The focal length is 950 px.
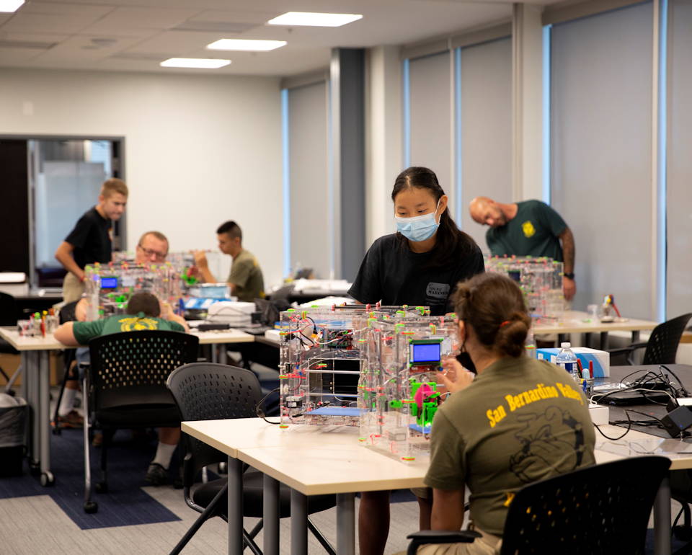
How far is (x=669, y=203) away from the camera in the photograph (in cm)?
632

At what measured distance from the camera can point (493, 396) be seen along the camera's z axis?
2.11 m

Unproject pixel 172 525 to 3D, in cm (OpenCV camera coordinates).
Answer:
(-78, 112, 428)

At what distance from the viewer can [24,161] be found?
10.1 m

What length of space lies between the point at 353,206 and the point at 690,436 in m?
6.64

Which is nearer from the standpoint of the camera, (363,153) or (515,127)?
(515,127)

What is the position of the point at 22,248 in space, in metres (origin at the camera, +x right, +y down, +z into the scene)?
(-3.47, -0.31, 10.18)

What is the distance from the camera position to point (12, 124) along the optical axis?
9.81m

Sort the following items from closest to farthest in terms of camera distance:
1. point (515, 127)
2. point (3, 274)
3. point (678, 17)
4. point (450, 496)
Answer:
point (450, 496) < point (678, 17) < point (515, 127) < point (3, 274)

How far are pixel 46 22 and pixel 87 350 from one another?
3.44 meters

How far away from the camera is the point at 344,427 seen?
2.88 m

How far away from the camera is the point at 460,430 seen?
2086 millimetres

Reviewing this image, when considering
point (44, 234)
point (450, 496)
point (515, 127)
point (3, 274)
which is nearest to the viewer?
point (450, 496)

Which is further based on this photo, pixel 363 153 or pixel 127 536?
pixel 363 153

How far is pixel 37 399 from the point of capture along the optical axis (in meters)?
5.12

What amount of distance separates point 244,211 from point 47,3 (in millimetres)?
4335

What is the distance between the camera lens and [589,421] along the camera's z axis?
2221 mm

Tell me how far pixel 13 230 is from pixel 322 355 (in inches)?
316

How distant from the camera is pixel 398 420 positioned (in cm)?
255

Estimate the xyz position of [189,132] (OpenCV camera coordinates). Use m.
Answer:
(-1.74, -1.61, 10.55)

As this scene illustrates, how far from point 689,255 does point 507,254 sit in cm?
121

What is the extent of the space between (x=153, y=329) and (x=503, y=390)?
9.32 ft
